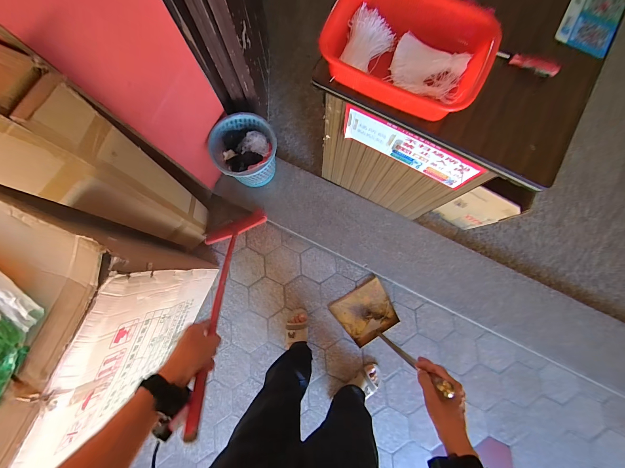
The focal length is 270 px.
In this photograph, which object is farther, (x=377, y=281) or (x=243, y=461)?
(x=377, y=281)

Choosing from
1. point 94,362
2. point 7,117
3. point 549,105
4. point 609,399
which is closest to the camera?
point 7,117

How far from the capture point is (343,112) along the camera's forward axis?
726mm

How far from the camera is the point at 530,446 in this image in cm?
117.2

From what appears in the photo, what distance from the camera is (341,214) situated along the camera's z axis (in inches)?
49.55

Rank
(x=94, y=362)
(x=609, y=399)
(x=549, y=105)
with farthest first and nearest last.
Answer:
(x=609, y=399) > (x=94, y=362) > (x=549, y=105)

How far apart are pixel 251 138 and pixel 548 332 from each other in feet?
5.364

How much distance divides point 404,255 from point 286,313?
2.012 ft

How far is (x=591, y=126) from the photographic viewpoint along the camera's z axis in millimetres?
1239

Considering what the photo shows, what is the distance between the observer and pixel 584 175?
1233 mm

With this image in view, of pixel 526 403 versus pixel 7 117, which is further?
pixel 526 403

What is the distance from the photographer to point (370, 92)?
0.578m

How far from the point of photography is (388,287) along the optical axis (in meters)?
1.253

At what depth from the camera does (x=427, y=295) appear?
1228 mm

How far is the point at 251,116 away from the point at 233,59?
0.220m

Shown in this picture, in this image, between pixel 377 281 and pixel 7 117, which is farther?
pixel 377 281

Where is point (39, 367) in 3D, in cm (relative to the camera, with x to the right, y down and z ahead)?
(-60.7, 29.8, 59.0)

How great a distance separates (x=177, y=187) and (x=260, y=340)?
2.508ft

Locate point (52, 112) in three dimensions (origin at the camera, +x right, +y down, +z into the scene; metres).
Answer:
(-0.494, -0.231, 0.504)

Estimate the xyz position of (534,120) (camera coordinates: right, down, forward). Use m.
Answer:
(0.468, -0.239, 0.559)

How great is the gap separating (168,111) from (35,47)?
34.8 centimetres

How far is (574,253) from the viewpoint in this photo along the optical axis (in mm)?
1225

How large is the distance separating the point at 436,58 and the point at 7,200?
40.60 inches
